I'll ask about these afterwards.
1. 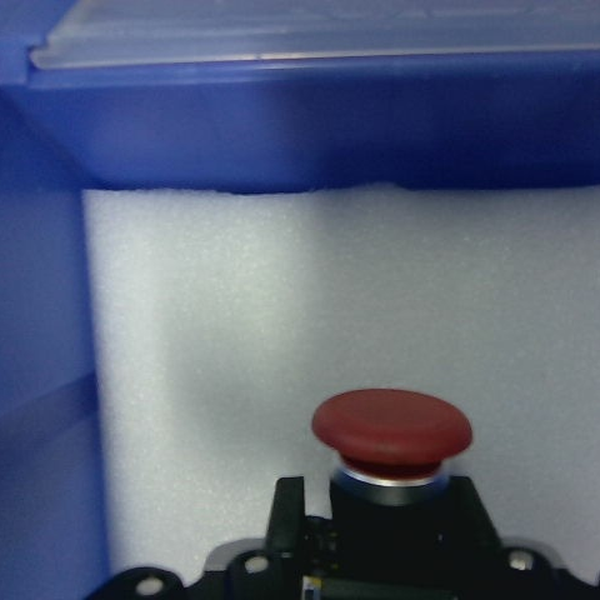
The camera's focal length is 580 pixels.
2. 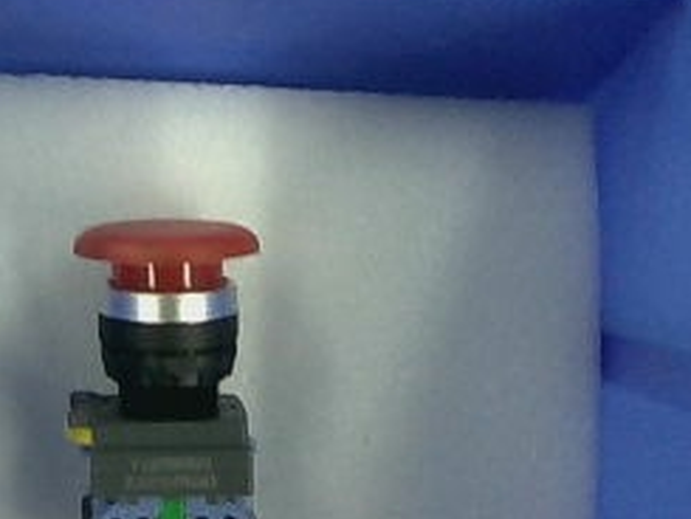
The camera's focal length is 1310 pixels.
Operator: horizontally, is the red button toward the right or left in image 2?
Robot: left
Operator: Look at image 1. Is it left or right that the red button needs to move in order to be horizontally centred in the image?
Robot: left
